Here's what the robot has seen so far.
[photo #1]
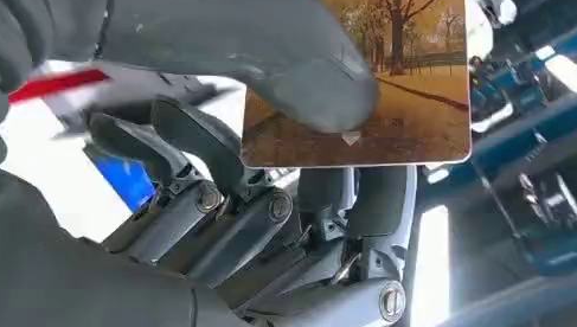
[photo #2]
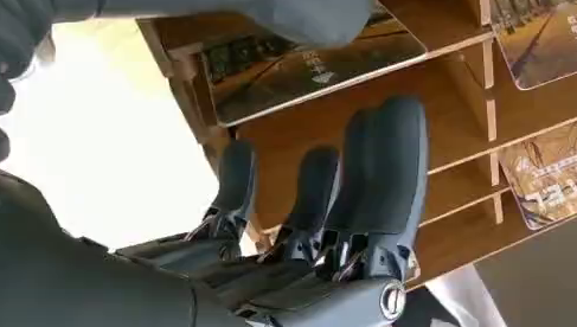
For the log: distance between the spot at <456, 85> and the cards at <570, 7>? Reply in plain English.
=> Roughly 0.2 feet in a straight line.
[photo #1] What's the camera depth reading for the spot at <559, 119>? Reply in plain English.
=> I'd estimate 12.1 feet.
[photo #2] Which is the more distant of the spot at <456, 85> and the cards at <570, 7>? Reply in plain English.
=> The more distant is the spot at <456, 85>.
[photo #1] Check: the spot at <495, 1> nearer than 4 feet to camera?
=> no
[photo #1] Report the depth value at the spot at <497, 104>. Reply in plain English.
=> The depth is 6.7 feet.
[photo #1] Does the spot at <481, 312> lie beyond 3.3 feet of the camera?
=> yes
